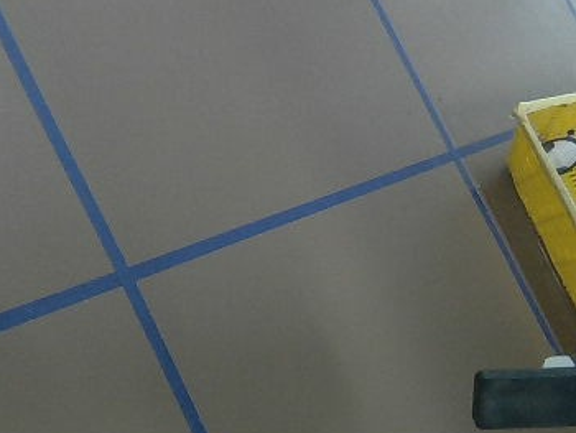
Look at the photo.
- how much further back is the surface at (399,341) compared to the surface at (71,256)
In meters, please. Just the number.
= 0.143
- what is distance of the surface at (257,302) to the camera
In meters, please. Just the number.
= 0.533
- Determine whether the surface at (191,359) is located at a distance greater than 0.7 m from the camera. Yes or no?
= No.
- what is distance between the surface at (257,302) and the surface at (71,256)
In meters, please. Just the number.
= 0.138
